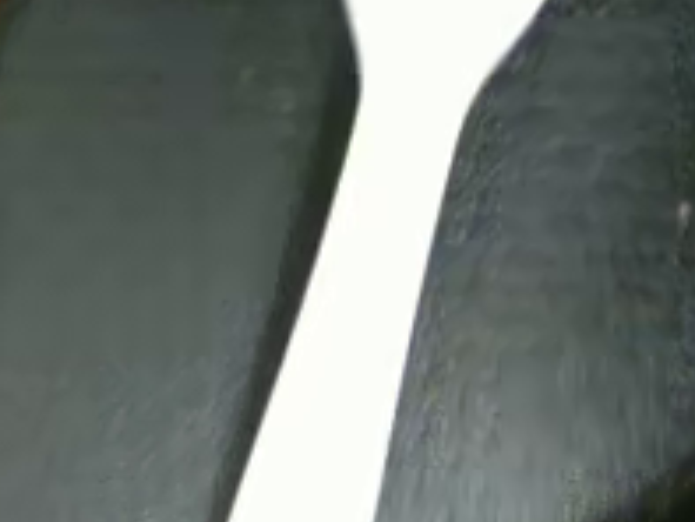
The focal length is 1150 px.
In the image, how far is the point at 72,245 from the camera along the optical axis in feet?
0.52

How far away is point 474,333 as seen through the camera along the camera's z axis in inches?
6.27

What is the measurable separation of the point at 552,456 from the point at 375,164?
0.05m

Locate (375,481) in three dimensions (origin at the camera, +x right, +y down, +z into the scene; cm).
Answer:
(0.4, 3.2, 16.6)

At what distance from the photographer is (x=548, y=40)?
14.5 centimetres

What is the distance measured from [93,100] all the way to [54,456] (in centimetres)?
5.6

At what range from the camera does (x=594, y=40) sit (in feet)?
0.48

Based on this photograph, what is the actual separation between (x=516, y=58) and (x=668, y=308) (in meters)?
0.04

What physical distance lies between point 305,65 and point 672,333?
0.06 m

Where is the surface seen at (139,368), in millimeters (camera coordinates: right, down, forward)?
(-30, 16, 164)

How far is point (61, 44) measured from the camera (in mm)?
147

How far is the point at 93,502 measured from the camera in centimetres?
17.2

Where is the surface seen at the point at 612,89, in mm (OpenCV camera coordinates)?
(32, -21, 147)

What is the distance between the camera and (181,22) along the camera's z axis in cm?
14.6

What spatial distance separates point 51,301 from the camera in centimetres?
16.1

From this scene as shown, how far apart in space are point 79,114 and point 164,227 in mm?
19

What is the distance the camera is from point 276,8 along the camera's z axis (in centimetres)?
14.5

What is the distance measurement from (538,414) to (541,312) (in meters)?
0.02
